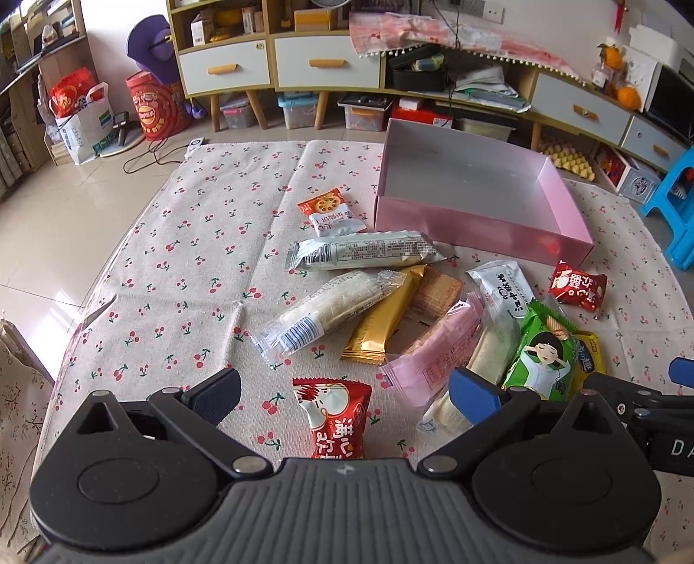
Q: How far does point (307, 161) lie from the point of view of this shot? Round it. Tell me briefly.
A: The depth is 41cm.
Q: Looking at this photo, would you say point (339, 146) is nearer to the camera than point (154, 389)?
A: no
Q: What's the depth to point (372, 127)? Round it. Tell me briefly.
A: Roughly 110cm.
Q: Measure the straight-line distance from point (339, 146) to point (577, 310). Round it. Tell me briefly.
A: The distance is about 38cm.
